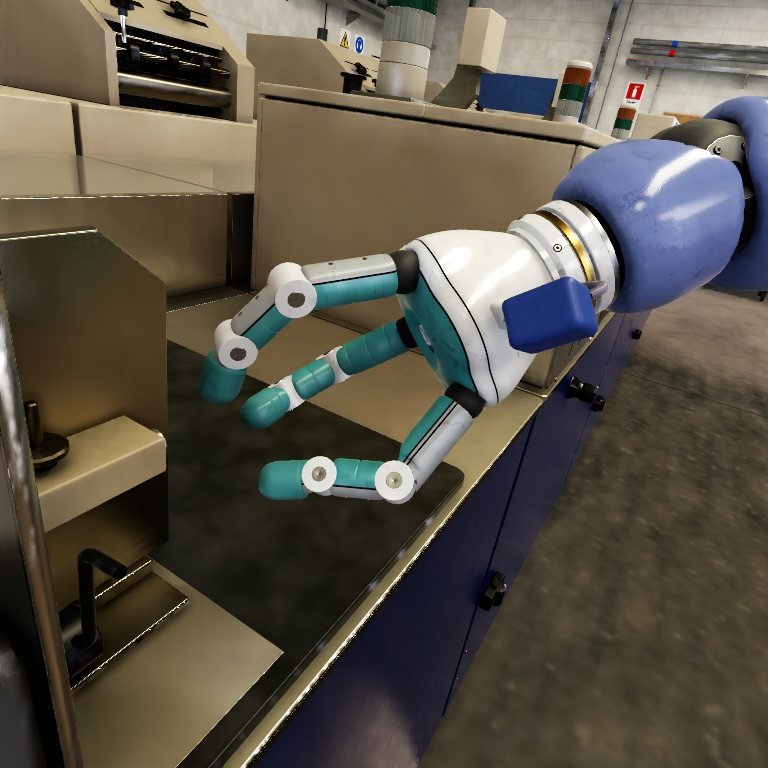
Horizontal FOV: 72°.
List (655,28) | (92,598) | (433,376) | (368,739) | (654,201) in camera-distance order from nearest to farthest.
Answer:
(654,201)
(92,598)
(368,739)
(433,376)
(655,28)

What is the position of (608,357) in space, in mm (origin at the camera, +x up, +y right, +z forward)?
(92, 776, 1832)

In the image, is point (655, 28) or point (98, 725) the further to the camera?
point (655, 28)

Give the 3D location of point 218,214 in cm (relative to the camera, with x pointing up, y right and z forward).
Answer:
(32.8, -32.0, 102.6)

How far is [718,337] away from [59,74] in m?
5.03

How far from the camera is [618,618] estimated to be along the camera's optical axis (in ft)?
5.21

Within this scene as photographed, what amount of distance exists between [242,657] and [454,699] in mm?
1130

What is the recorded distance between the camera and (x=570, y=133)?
2.361ft

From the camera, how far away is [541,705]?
1300mm

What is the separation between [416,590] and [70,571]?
1.096ft

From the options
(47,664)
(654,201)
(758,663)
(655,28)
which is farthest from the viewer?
(655,28)

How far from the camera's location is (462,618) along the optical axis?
92.1 cm

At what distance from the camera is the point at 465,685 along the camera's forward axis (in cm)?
131.9

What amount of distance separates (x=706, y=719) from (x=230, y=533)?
4.839 ft

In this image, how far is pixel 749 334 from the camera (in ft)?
16.13

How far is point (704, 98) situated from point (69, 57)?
8.36m

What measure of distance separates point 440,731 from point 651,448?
74.29 inches

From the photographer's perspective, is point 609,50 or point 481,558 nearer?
point 481,558

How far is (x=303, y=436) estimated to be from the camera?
23.75 inches

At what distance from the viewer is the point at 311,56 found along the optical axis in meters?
2.22

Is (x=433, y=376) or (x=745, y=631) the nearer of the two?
(x=433, y=376)

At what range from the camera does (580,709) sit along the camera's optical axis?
1.31 meters

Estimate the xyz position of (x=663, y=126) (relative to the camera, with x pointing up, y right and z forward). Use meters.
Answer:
(0.799, 0.867, 1.643)
